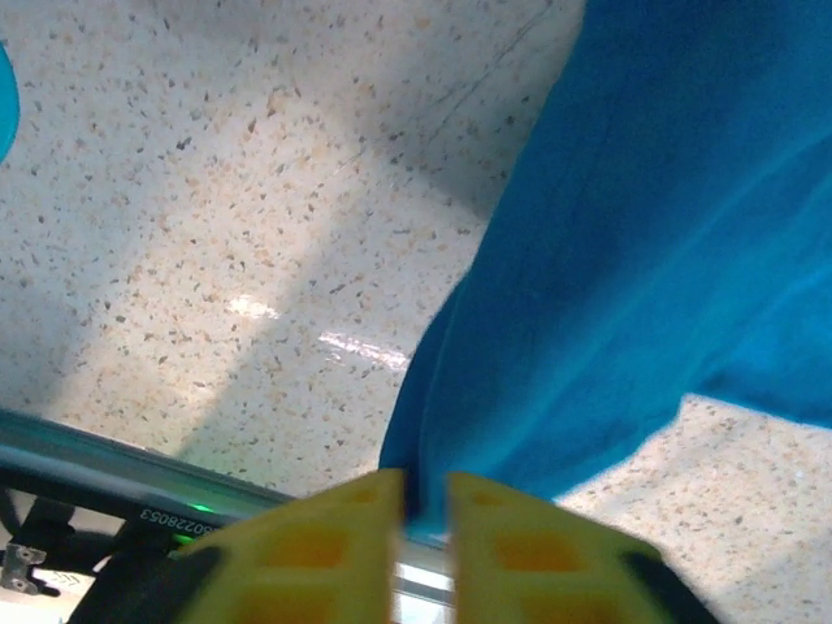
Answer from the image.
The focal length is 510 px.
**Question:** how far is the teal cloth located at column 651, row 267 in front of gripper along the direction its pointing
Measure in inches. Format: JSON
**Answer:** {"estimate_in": 3.6}

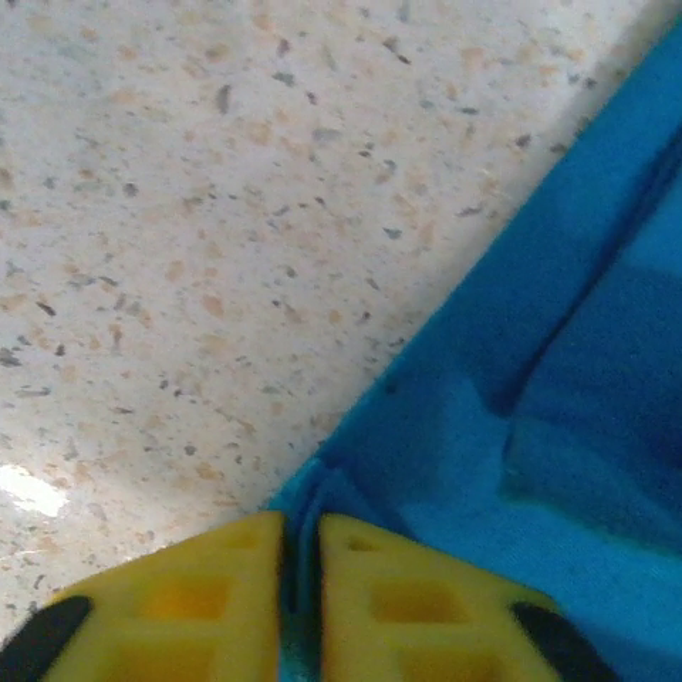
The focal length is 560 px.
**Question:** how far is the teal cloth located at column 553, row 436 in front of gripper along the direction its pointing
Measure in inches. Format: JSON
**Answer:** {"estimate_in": 0.4}

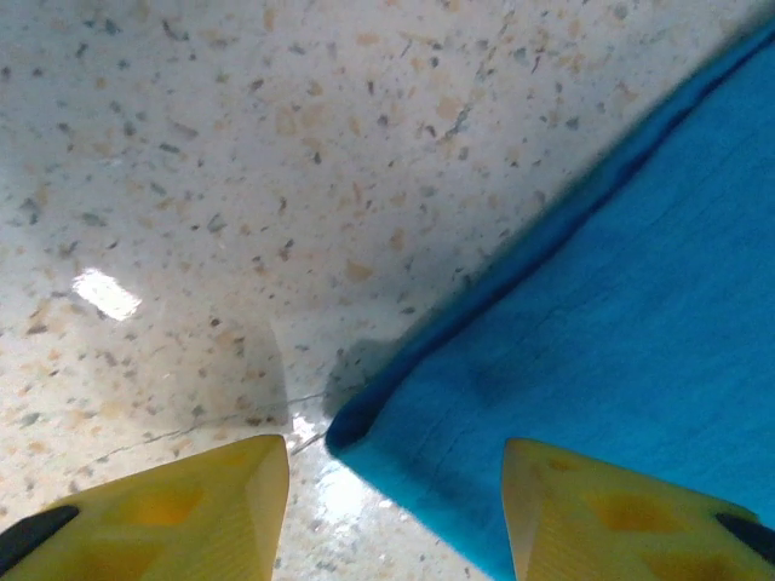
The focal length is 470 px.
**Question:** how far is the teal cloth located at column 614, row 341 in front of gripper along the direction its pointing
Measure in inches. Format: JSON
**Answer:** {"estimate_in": 0.8}

